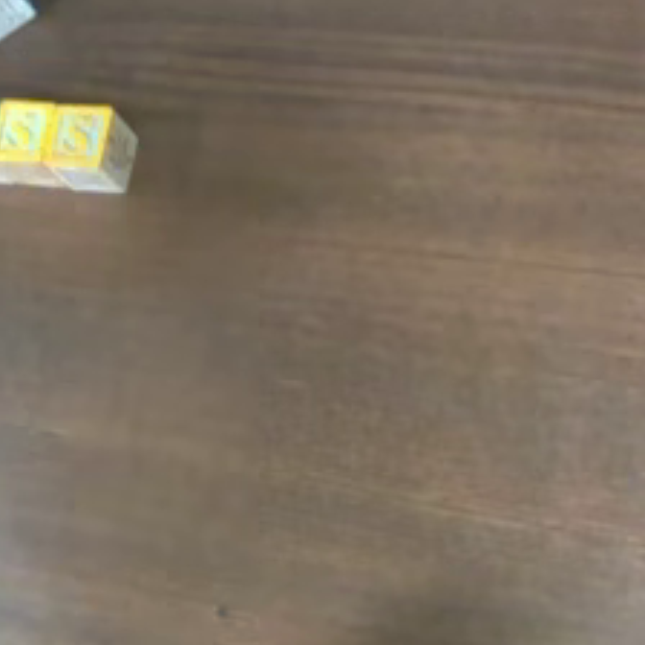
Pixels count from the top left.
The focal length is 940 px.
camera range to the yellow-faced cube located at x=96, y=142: 42.9cm
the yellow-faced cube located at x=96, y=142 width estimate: 3.9cm
